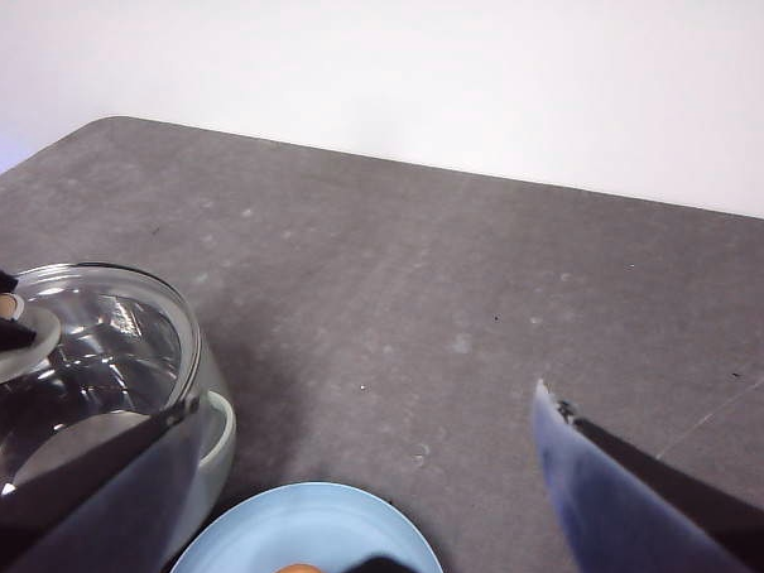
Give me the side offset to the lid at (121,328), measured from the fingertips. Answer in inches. Left: 8.2 inches.
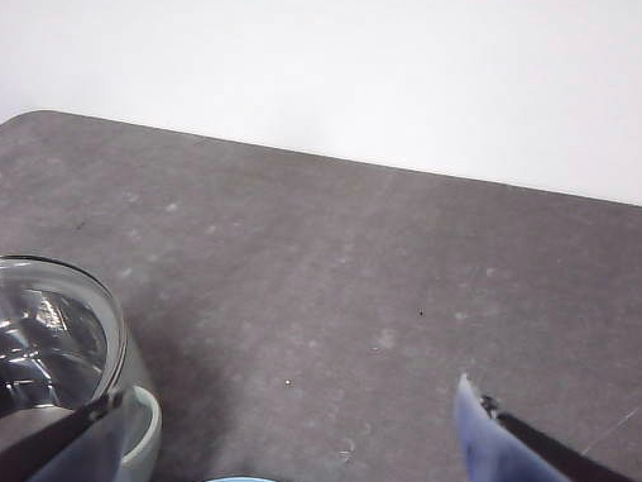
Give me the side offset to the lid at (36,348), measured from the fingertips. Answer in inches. Left: 8.7 inches.
